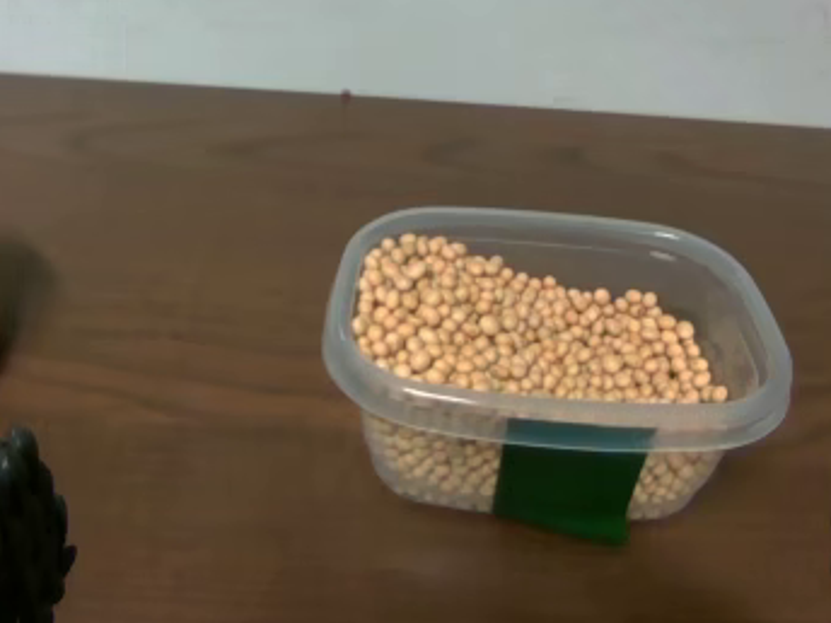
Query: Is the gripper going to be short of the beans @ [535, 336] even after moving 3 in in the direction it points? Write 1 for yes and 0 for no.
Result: 1
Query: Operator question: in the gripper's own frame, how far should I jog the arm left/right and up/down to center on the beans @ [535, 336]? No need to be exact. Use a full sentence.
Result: To line the gripper up with the beans @ [535, 336] in its own frame, it should move 0.04 m right and 0.08 m down.
